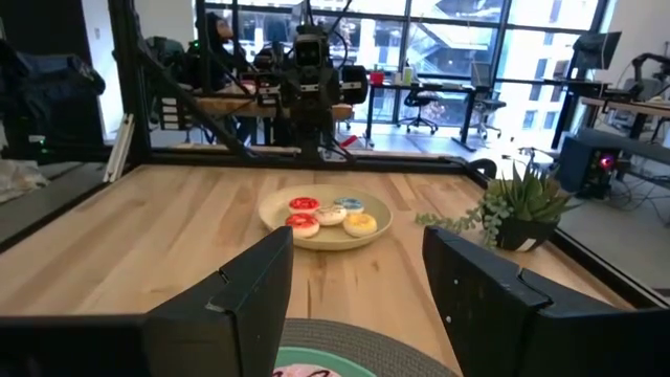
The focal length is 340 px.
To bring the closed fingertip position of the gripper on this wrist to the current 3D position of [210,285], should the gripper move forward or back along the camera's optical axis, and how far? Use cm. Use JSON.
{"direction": "back", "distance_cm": 4.1}

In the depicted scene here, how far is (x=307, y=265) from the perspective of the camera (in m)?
0.414

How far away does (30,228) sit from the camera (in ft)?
1.476

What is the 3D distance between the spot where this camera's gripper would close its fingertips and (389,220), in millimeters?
397

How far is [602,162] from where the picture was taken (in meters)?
2.859

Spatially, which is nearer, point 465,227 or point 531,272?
point 531,272

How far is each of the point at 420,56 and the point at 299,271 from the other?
455.8cm

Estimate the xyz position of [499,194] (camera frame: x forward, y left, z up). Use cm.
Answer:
(47.0, -23.1, -1.2)

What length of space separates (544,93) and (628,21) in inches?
52.07

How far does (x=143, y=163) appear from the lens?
2.386 ft

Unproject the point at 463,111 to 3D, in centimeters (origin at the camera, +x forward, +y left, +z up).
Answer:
(454.3, -174.2, 99.0)

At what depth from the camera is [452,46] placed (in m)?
4.396

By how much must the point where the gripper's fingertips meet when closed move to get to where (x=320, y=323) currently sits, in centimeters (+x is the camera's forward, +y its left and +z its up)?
(21.6, 2.2, -11.3)

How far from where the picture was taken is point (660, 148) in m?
2.594

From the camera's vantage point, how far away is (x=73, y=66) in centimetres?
72.6

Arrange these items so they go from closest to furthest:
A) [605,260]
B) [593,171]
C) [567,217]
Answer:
[605,260]
[567,217]
[593,171]

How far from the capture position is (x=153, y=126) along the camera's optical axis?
773 mm

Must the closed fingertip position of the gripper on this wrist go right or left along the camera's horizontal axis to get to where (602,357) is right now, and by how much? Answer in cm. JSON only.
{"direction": "right", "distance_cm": 2.6}

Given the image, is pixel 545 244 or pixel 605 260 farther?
pixel 545 244

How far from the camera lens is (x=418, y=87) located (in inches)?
168.57

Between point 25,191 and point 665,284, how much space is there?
106.45 inches

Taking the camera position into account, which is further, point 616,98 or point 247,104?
point 616,98

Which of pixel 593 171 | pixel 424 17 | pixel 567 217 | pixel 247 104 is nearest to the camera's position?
pixel 247 104

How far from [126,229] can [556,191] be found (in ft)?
1.882

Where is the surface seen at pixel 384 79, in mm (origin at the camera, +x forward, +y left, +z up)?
(4338, -661, 1356)

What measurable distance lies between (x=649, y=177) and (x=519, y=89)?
2102mm

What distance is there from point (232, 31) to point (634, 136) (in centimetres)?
352.4
